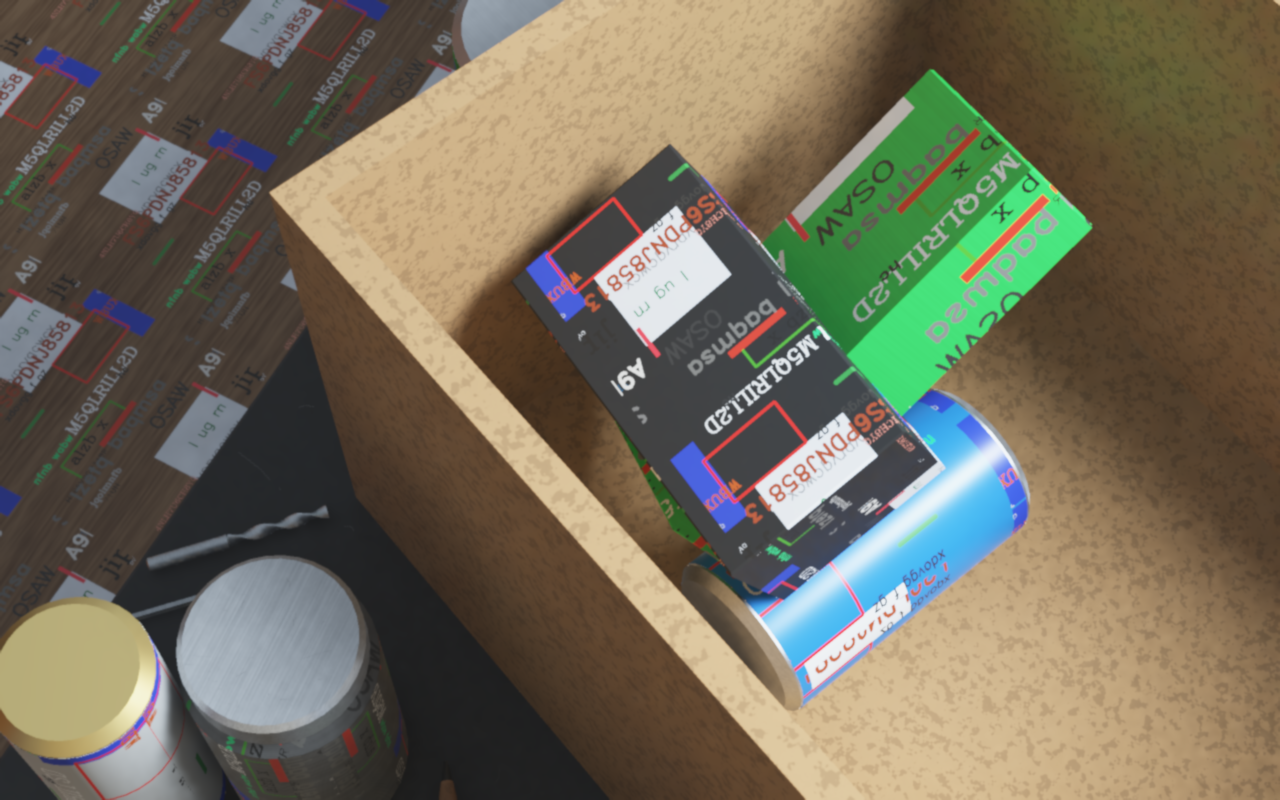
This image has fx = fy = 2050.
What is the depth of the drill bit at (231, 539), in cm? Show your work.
Actual size: about 7.1 cm
Opposite edges: (147, 565), (326, 511)
Apparent size = sqrt((326 - 147)^2 + (565 - 511)^2) = 187 px
Distance = focal length * actual size / apparent size = 2050 * 7.1 / 187 = 77.8 cm
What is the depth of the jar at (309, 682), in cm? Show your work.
Actual size: about 6.4 cm
Opposite edges: (193, 718), (384, 659)
Apparent size = sqrt((384 - 193)^2 + (718 - 659)^2) = 200 px
Distance = focal length * actual size / apparent size = 2050 * 6.4 / 200 = 65.6 cm
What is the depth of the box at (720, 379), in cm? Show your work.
Actual size: about 14.5 cm
Opposite edges: (586, 215), (854, 541)
Apparent size = sqrt((854 - 586)^2 + (541 - 215)^2) = 422 px
Distance = focal length * actual size / apparent size = 2050 * 14.5 / 422 = 70.4 cm
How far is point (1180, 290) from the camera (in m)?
0.80
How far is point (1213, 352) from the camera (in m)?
0.80
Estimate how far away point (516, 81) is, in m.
0.64
